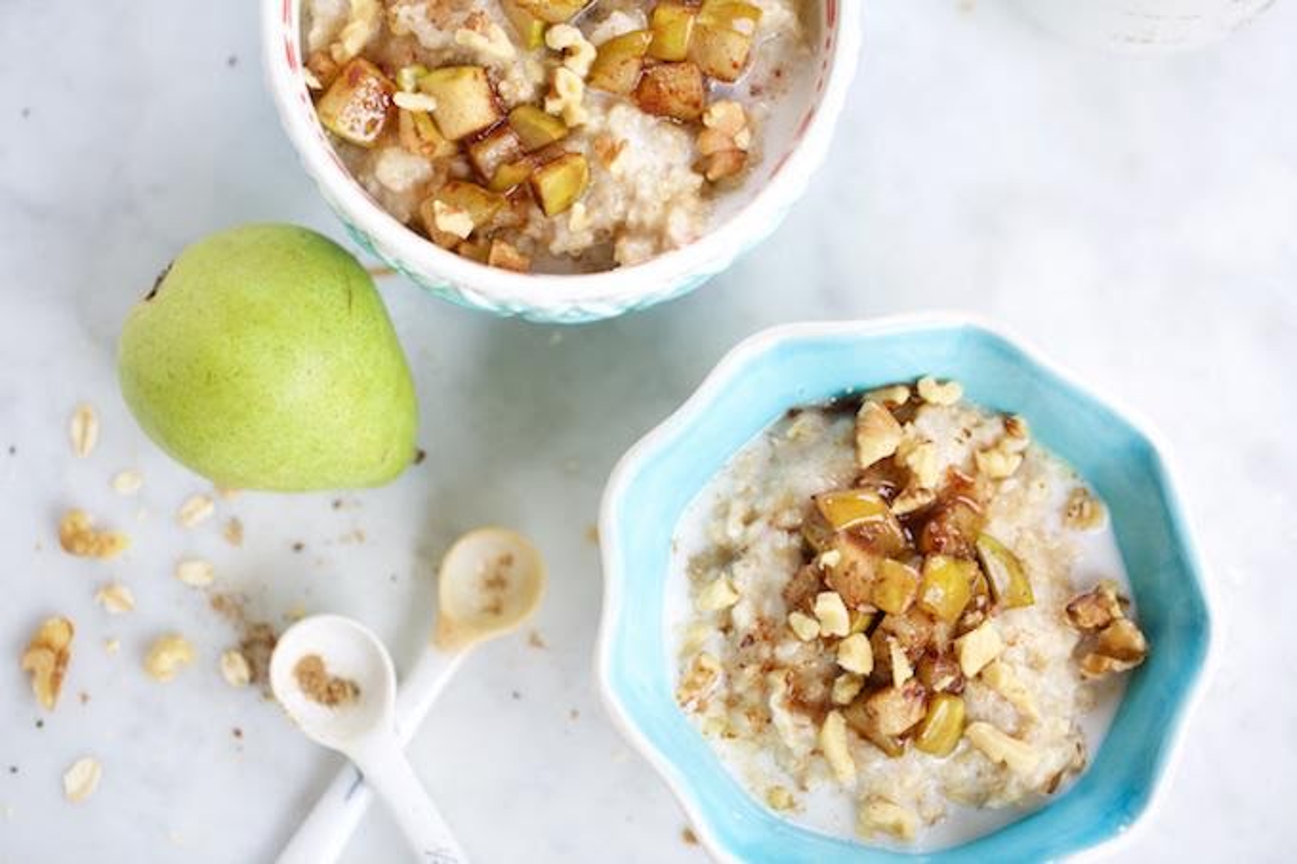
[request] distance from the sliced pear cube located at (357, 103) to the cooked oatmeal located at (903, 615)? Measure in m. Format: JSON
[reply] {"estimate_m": 0.194}
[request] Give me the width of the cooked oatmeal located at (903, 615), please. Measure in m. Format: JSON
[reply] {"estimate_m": 0.123}
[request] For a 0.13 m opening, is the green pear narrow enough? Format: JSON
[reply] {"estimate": true}
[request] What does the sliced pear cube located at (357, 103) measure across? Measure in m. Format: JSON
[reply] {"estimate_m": 0.017}
